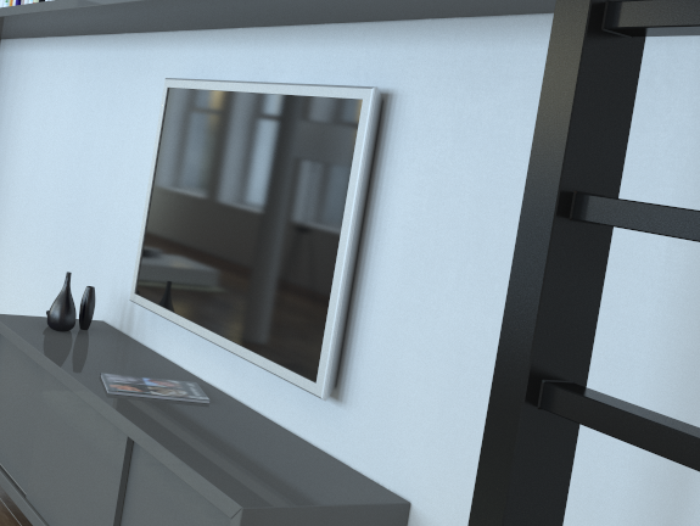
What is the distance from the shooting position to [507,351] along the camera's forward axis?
158cm

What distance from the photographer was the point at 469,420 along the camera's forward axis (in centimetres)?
243

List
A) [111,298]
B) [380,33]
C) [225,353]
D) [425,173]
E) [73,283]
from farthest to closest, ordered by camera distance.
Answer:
[73,283] > [111,298] > [225,353] > [380,33] > [425,173]

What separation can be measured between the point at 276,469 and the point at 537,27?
120 cm

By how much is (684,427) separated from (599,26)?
21.7 inches

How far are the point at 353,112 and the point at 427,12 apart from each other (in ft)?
1.16

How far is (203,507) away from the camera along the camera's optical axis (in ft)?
8.27

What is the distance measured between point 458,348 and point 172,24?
182 cm

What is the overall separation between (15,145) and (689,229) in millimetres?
4568

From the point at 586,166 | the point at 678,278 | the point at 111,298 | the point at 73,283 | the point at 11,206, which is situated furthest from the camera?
the point at 11,206

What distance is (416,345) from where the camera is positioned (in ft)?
8.51

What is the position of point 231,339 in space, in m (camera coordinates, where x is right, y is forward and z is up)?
(-0.35, 3.21, -0.22)

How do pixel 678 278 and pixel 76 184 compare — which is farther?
pixel 76 184

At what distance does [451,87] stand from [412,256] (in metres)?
0.42

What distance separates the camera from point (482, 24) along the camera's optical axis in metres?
2.49

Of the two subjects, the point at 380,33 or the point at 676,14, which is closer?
the point at 676,14

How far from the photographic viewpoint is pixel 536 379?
1547mm

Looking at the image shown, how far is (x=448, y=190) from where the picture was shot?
2546 mm

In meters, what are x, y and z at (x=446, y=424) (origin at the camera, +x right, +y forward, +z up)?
(0.21, 2.49, -0.36)

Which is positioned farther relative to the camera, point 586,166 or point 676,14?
point 586,166

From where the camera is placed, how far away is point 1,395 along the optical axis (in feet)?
12.6

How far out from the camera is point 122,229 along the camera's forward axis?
412 centimetres

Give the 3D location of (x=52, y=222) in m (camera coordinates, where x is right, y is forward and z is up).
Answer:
(-1.34, 4.79, 0.18)
